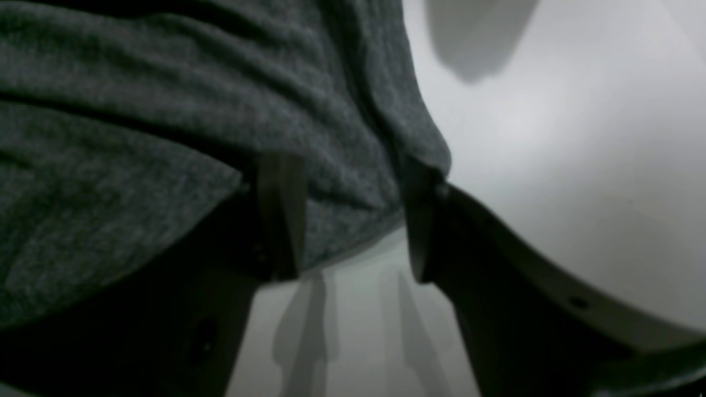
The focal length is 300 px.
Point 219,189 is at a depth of 14 centimetres.
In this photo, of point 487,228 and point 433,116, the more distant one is point 433,116.
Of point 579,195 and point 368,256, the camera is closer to point 368,256.
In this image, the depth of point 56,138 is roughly 13 centimetres.
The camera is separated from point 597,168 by 22 centimetres.
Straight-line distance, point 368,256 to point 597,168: 18 centimetres.
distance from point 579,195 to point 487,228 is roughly 19 centimetres
